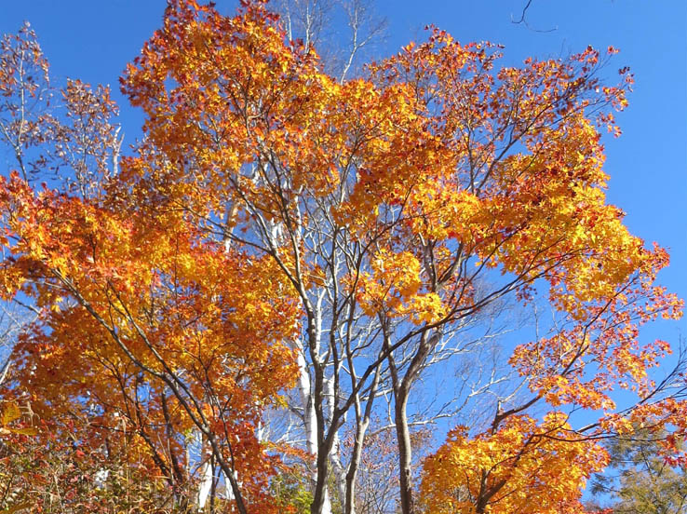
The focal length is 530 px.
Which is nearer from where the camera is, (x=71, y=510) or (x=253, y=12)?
(x=71, y=510)

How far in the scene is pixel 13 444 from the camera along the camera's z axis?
4516 millimetres

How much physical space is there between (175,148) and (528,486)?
5.55m

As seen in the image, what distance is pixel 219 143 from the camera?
5863 millimetres

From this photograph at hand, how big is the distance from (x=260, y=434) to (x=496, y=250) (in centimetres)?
811

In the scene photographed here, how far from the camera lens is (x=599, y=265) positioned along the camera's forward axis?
6.11 metres

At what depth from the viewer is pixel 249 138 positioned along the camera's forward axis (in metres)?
5.79

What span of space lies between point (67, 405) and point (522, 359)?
5762 millimetres

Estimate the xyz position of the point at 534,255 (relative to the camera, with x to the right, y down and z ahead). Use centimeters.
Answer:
(187, -1, 520)

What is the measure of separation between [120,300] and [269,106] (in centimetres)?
258

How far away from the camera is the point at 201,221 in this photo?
6.53m

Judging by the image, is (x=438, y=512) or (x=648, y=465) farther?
(x=648, y=465)

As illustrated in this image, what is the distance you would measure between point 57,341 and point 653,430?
6791 mm

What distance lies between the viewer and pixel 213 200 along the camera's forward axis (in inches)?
262

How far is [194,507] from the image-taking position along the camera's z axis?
5.89 m

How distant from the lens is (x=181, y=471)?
645 cm

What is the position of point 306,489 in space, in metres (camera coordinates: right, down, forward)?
(-0.78, 4.93, 11.24)

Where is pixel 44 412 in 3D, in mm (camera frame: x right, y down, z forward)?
(-3407, 1775, 6035)

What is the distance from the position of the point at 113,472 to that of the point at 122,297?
2.05 metres

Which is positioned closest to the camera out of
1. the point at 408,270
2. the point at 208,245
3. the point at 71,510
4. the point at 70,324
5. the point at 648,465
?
the point at 71,510

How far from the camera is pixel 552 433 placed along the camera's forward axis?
5.93 metres

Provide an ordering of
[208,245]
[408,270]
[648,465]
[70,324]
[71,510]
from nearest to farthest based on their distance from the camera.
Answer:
[71,510], [408,270], [70,324], [208,245], [648,465]

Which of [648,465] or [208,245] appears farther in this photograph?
[648,465]
